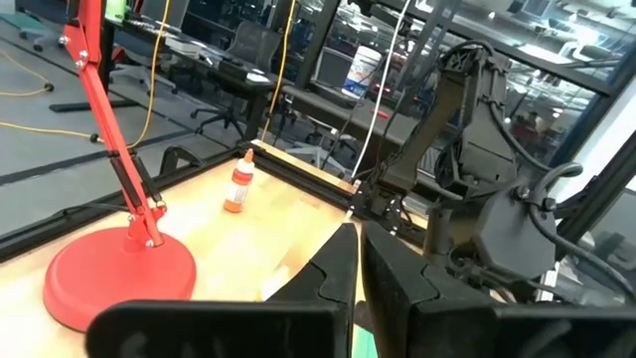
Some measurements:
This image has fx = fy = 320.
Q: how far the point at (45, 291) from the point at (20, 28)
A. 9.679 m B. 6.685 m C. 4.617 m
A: C. 4.617 m
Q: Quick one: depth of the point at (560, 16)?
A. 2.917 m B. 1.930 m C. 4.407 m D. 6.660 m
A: A. 2.917 m
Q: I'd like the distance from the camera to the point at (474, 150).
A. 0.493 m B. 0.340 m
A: B. 0.340 m
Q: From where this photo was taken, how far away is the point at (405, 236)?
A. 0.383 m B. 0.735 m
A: B. 0.735 m
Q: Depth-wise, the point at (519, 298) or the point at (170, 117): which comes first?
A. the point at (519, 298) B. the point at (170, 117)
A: A. the point at (519, 298)
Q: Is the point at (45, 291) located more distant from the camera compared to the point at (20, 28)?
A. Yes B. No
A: B. No
